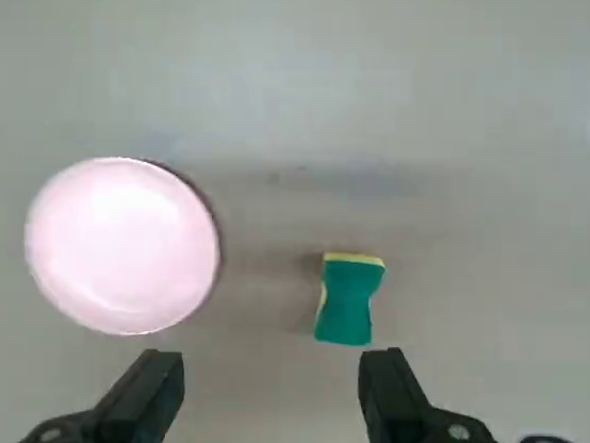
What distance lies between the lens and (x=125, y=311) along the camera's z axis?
0.472 meters

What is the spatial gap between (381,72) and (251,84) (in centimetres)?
13.8

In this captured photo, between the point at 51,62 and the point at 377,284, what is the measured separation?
1.357ft

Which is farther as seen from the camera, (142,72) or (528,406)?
(528,406)

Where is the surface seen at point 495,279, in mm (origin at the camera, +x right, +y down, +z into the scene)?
(241, 70, 488)

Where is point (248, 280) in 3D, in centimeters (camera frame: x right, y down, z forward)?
(-5.4, 6.9, 48.1)

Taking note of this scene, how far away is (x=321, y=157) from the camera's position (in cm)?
45.3

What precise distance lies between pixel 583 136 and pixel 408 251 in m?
0.233

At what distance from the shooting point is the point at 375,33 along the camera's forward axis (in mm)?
428

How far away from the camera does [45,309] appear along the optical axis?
0.480 m

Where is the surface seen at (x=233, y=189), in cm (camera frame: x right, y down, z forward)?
(-6.8, -3.6, 45.9)

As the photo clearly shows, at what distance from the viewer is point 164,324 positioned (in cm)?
46.8

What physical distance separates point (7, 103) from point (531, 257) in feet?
1.992

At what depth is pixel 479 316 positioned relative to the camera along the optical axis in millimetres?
497

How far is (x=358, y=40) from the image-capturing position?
0.430 m

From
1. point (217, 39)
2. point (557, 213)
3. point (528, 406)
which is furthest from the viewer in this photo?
point (528, 406)

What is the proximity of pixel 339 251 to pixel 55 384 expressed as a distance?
381mm

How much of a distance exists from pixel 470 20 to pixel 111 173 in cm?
41.1

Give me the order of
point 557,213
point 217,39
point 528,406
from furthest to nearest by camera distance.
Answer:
1. point 528,406
2. point 557,213
3. point 217,39

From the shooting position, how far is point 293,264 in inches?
18.82

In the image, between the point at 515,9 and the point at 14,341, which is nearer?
the point at 515,9

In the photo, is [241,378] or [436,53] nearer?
[436,53]

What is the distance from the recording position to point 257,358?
1.641ft
